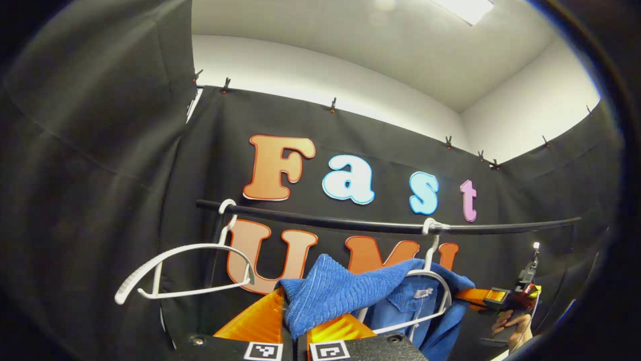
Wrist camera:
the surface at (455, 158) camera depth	44 inches
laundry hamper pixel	no laundry hamper in view
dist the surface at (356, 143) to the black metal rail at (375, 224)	28 inches
